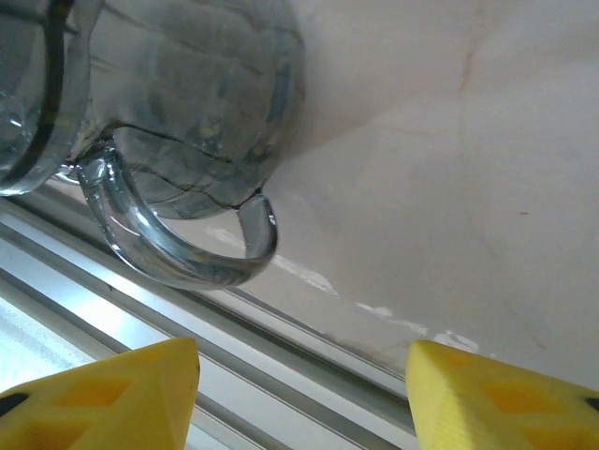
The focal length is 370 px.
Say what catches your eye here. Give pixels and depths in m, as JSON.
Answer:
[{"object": "grey translucent dripper", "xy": [186, 103], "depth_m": 0.103}, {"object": "aluminium rail", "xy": [140, 309], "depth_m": 0.203}]

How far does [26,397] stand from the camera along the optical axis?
0.063 metres

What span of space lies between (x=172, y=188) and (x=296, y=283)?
71 millimetres

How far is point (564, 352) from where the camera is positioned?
0.129 m

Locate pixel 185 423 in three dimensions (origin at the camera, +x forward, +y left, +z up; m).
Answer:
(0.086, 0.026, -0.047)

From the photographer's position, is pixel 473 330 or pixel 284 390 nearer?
pixel 473 330

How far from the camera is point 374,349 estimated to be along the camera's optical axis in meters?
0.154

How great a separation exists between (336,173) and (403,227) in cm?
3.5

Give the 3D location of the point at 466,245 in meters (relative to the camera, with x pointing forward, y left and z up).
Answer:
(0.137, -0.063, -0.007)

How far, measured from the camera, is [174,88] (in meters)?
0.098

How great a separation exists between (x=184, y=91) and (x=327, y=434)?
0.512 feet

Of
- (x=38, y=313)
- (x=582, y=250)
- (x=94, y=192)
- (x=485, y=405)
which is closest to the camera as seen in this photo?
(x=485, y=405)

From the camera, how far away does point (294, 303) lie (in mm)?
165

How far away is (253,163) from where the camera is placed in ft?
0.438

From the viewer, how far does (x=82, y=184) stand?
87 mm

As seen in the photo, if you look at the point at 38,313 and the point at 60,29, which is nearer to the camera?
the point at 60,29

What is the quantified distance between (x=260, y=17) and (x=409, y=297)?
0.116m

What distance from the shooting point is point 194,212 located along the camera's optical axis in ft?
0.460
